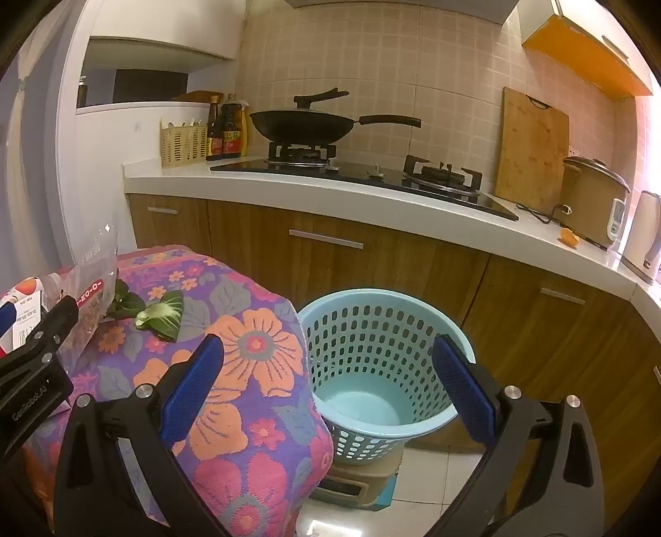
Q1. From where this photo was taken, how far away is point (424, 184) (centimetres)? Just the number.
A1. 57.5

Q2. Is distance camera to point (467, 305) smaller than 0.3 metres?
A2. No

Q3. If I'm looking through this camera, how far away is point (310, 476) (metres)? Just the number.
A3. 0.159

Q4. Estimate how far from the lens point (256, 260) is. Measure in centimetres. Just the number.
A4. 55.2

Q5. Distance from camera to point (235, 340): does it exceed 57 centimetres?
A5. No

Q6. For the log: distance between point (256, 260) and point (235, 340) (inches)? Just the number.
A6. 13.2

